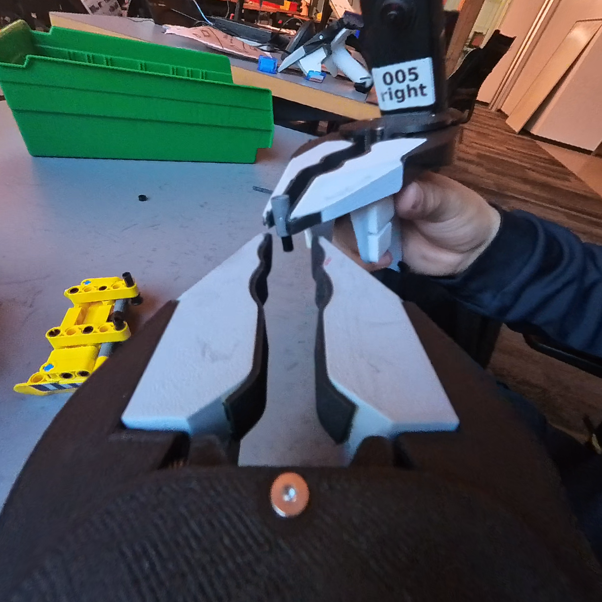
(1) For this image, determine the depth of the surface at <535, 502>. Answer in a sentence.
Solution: It's about 2.3 inches away.
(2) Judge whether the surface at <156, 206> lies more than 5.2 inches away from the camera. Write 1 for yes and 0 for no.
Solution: 1
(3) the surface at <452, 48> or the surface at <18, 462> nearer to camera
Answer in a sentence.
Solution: It's the surface at <18, 462>.
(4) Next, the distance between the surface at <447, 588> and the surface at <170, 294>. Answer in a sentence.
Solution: My estimate is 9.3 inches.
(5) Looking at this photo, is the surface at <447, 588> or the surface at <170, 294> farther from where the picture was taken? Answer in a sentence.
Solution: I'd go with the surface at <170, 294>.
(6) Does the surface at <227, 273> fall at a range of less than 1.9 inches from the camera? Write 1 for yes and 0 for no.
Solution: 0
